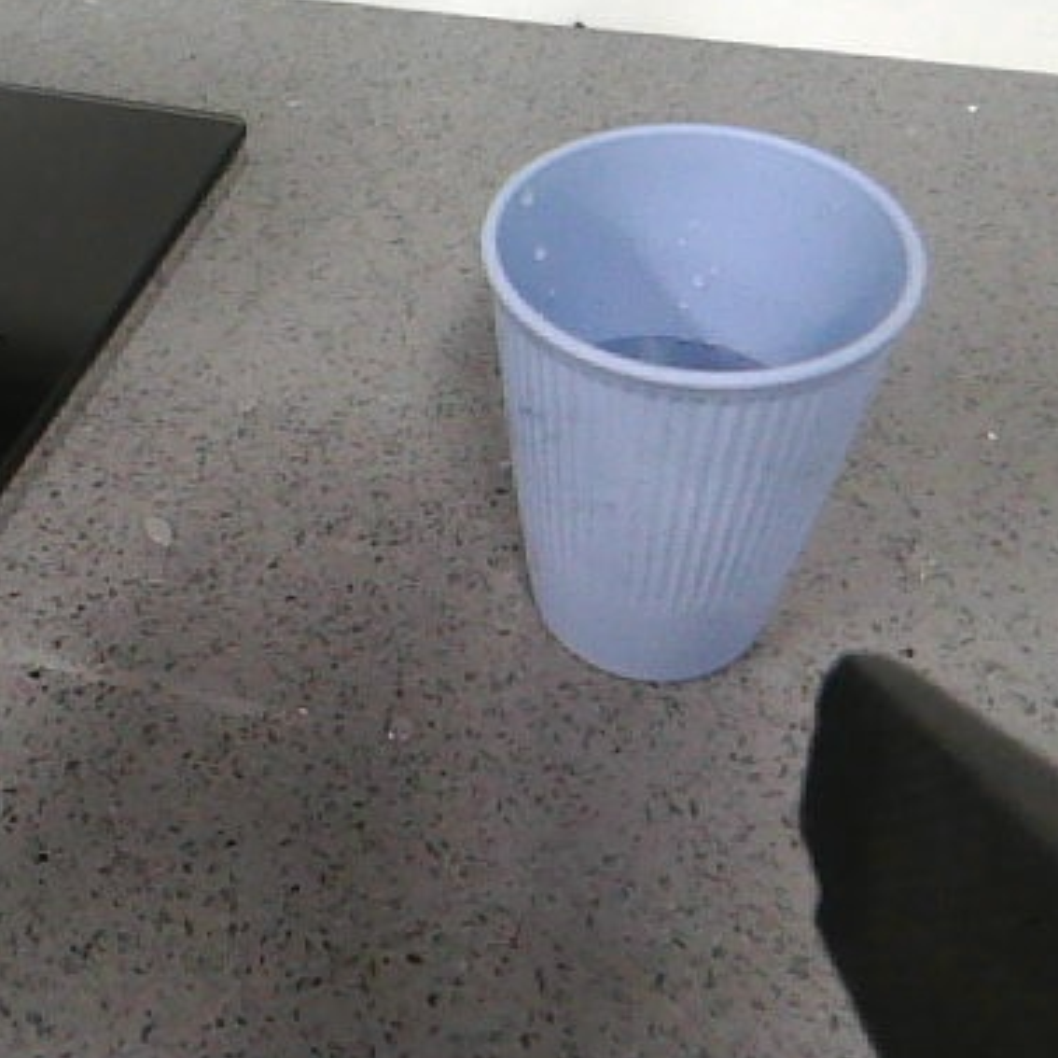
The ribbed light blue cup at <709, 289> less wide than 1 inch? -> nope
